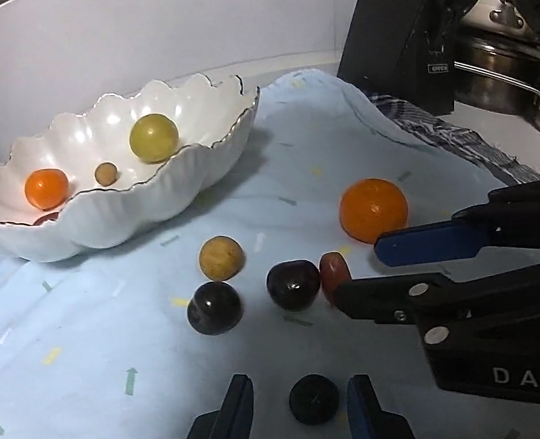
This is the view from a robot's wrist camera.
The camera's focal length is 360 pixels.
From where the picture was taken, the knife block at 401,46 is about 37.9 cm away.
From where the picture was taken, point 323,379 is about 14.0 cm away.
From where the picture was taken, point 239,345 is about 16.8 cm away.
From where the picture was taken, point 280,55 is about 49.3 cm away.
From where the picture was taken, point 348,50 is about 46.9 cm away.
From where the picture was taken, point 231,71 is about 46.5 cm away.
